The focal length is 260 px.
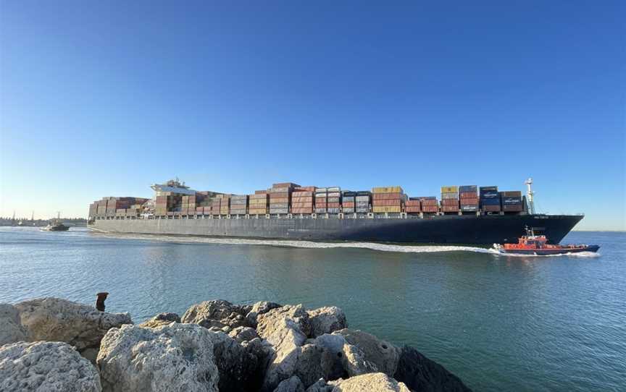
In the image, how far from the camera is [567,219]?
1577 inches

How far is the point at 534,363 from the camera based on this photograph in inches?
342

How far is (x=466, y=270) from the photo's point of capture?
24.6m

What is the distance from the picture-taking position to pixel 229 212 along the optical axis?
221 feet

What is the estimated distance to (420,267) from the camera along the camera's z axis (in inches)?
1037

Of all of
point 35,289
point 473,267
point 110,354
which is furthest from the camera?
point 473,267

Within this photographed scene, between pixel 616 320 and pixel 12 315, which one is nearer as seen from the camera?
pixel 12 315

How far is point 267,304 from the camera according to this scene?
9.73 m

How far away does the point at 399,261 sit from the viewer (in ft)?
97.0

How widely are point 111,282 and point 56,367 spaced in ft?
66.6

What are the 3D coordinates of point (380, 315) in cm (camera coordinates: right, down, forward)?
(326, 583, 1273)

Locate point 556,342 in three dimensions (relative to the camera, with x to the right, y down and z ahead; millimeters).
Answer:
(9498, 5716, 10195)

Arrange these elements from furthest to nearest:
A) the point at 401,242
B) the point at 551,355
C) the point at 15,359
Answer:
the point at 401,242 > the point at 551,355 > the point at 15,359

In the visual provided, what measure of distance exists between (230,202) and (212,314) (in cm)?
6184

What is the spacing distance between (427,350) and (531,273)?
21.4m

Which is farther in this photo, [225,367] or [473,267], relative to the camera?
[473,267]

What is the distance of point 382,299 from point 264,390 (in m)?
11.4

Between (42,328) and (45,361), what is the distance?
2.88 metres

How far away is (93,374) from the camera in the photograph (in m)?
3.18

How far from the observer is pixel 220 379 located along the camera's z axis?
507 centimetres

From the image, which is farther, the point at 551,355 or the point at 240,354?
the point at 551,355

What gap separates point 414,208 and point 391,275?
28.1 m

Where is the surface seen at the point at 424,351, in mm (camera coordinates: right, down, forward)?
(3918, 5500, 9219)
